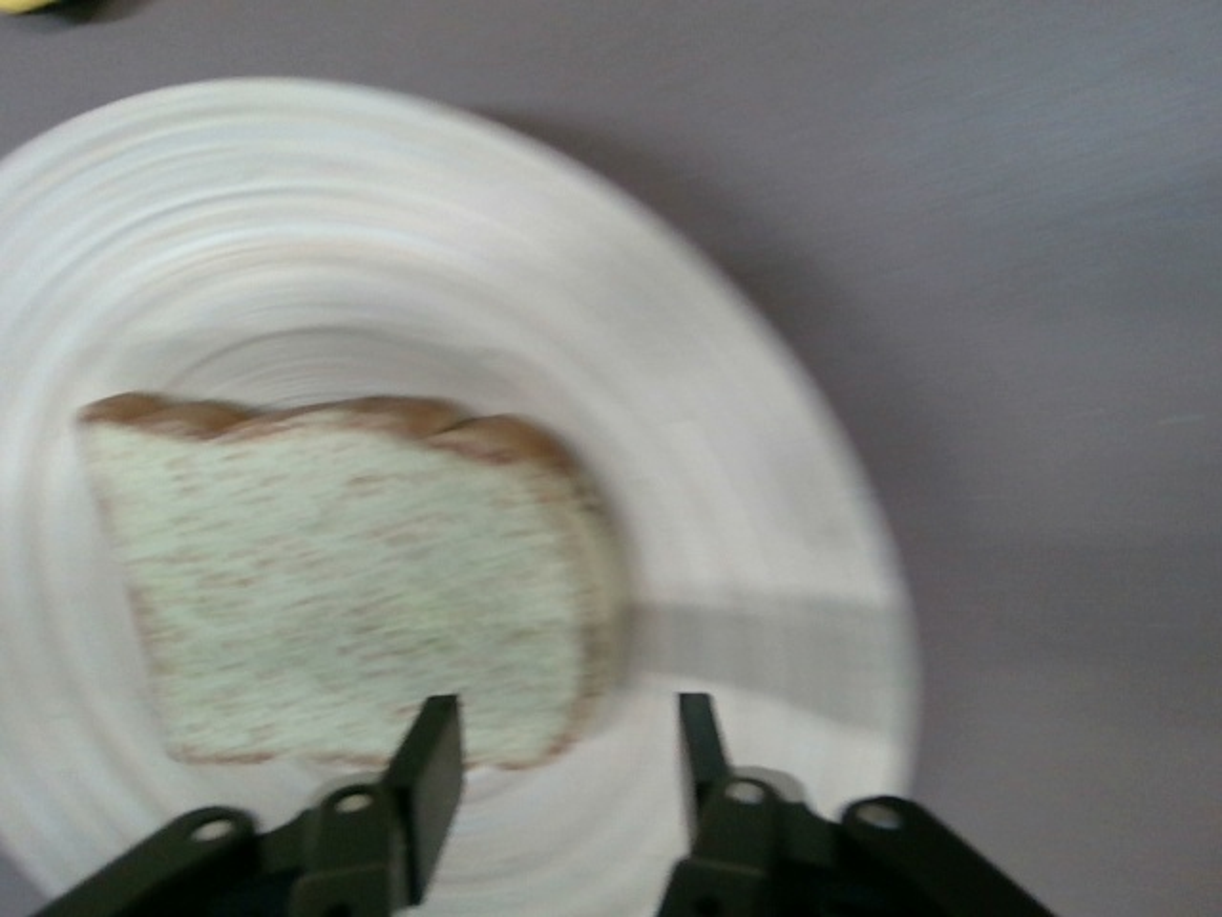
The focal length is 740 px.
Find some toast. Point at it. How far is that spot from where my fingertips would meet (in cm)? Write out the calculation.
Where the fingertips would meet: at (567, 730), depth ≈ 16.4 cm
Toast: at (344, 572), depth ≈ 19.8 cm
Forward = object depth − fingertip depth = 19.8 − 16.4 = 3.4 cm
Right of the fingertips ≈ -6.2 cm
Down from the fingertips ≈ -3.0 cm
Total distance = √(forward² + right² + down²) = √(3.4² + (-6.2)² + (-3.0)²) = 7.7 cm
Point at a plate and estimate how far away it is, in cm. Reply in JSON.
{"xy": [766, 480], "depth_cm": 17.7}
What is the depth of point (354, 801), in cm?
11.4
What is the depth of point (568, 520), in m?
0.193
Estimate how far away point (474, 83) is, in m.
0.196
